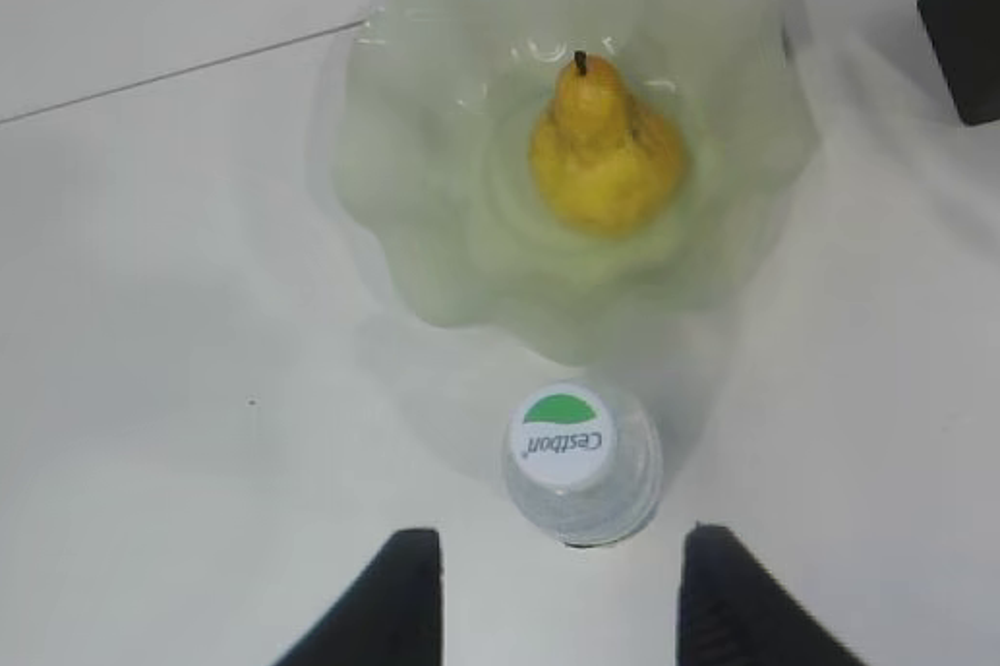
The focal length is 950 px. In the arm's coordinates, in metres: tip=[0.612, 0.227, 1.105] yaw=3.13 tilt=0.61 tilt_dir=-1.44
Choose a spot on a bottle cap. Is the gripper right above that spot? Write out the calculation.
Bottle cap: at (563, 430)
Going straight down, the gripper lands at: (617, 583)
Offset right in the picture ≈ -0.012 m
Offset up in the picture ≈ 0.044 m
Picture right, in the arm's axes = (cos(yaw), sin(yaw)) = (cos(3.13), sin(3.13)) = (-1.000, 0.012)
Picture up, in the arm's axes = (-sin(yaw), cos(yaw)) = (-0.012, -1.000)
Move = offset right × picture right + offset up × picture up = -0.012 × (-1.000, 0.012) + 0.044 × (-0.012, -1.000) = (0.011, -0.044) m
Target = tip + move = (0.612, 0.227) + (0.011, -0.044) = (0.623, 0.183) m
Length of the move = √(0.011² + (-0.044)²) = 0.045 m
Lined up (within 0.02 m)? 0.045 ≥ 0.02, so no
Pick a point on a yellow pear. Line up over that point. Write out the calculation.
Yellow pear: at (606, 153)
Going straight down, the gripper lands at: (617, 583)
Offset right in the picture ≈ -0.001 m
Offset up in the picture ≈ 0.182 m
Picture right, in the arm's axes = (cos(yaw), sin(yaw)) = (cos(3.13), sin(3.13)) = (-1.000, 0.012)
Picture up, in the arm's axes = (-sin(yaw), cos(yaw)) = (-0.012, -1.000)
Move = offset right × picture right + offset up × picture up = -0.001 × (-1.000, 0.012) + 0.182 × (-0.012, -1.000) = (-0.001, -0.182) m
Target = tip + move = (0.612, 0.227) + (-0.001, -0.182) = (0.611, 0.045) m
Length of the move = √((-0.001)² + (-0.182)²) = 0.182 m
Lined up already (within 0.02 m)? 0.182 ≥ 0.02, so no
